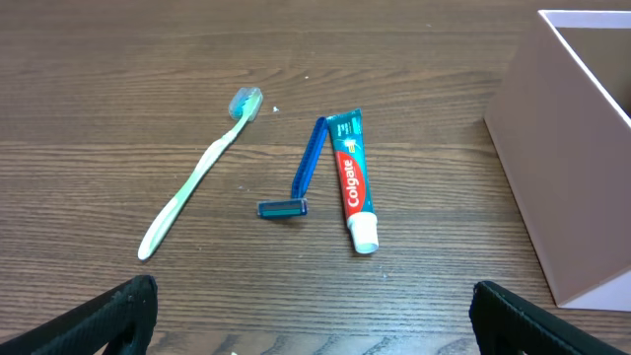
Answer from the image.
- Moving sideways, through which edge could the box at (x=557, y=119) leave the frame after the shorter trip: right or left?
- Right
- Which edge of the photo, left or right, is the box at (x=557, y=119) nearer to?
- Right
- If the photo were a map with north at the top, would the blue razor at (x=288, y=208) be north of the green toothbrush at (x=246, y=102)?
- No
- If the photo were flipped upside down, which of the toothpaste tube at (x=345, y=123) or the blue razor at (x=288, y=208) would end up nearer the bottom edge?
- The toothpaste tube
